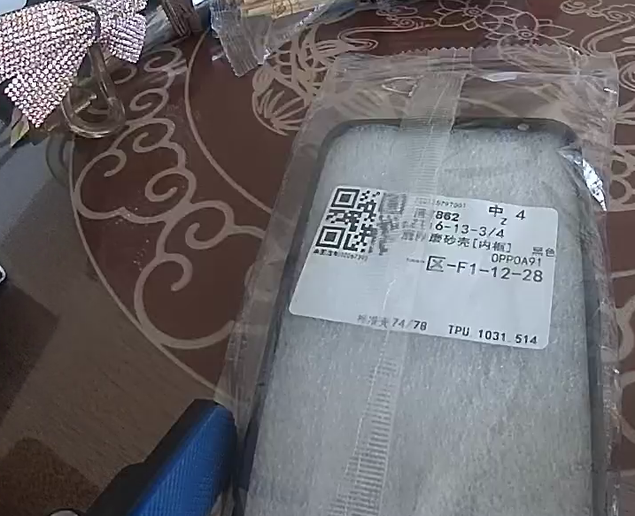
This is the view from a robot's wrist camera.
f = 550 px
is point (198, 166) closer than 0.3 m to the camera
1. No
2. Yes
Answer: 2. Yes
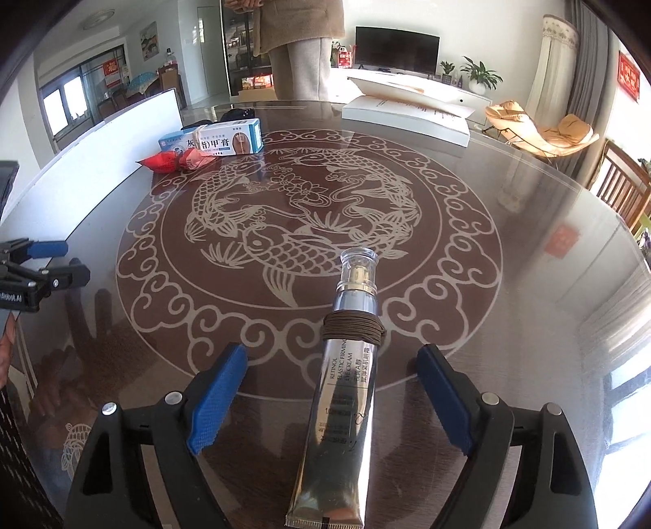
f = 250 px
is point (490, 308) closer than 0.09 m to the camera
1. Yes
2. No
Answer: 2. No
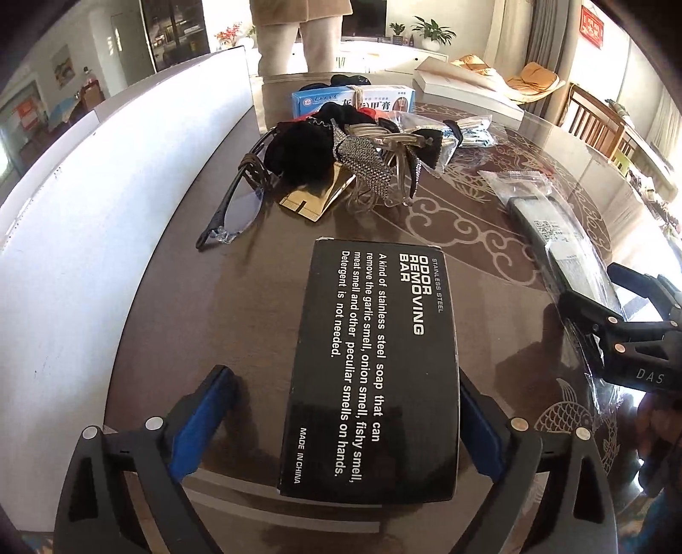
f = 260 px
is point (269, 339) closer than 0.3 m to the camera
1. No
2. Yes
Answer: 2. Yes
